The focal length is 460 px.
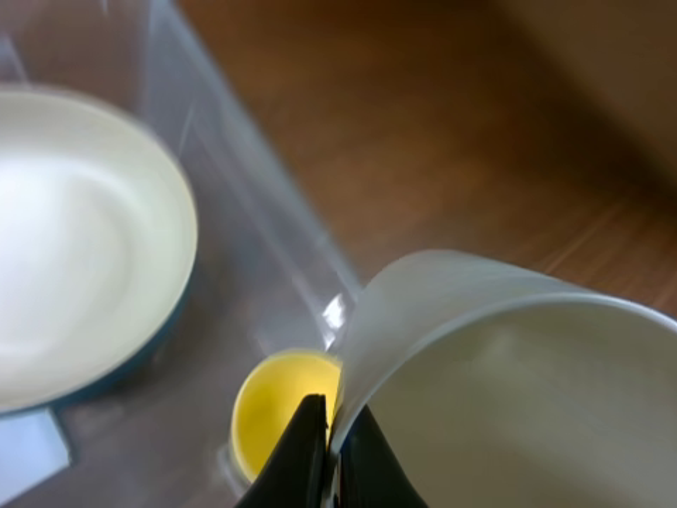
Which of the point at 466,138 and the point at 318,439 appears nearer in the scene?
the point at 318,439

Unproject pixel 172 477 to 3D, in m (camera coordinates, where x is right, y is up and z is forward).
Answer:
(-0.105, -0.142, 0.287)

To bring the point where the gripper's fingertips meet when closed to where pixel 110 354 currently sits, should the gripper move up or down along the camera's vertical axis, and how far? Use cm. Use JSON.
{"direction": "down", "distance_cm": 2.5}

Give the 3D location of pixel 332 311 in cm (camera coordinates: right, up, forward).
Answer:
(-0.5, -4.7, 38.2)

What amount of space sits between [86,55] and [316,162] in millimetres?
236

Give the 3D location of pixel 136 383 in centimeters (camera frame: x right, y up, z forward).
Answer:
(-13.6, -8.7, 30.7)

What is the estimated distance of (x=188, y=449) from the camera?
29.8 cm

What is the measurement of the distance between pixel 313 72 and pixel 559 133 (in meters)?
0.349

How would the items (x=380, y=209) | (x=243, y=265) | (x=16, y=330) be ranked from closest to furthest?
(x=16, y=330) → (x=243, y=265) → (x=380, y=209)

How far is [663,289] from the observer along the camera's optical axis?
1.759 ft

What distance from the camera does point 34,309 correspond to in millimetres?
282

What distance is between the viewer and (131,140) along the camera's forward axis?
30.6 centimetres

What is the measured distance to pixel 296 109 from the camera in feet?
1.582

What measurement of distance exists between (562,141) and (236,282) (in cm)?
48.9

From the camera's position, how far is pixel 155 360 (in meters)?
0.318

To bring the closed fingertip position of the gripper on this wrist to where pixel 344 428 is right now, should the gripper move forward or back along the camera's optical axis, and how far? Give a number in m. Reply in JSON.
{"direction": "back", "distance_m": 0.018}

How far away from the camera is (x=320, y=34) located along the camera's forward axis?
0.556 m

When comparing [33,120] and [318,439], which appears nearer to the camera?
[318,439]

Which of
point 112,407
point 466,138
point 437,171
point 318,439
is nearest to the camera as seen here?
point 318,439

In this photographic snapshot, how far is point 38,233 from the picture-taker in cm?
30.2

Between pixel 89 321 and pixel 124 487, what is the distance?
104mm

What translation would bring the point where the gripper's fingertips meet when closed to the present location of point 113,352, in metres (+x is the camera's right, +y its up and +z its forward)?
(-0.131, -0.024, 0.172)

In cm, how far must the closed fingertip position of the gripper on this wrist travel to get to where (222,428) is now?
24.4

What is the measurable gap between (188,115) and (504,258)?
1.096 feet

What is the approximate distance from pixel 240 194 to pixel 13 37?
249mm

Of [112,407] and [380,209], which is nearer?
[112,407]

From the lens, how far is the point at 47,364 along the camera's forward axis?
268mm
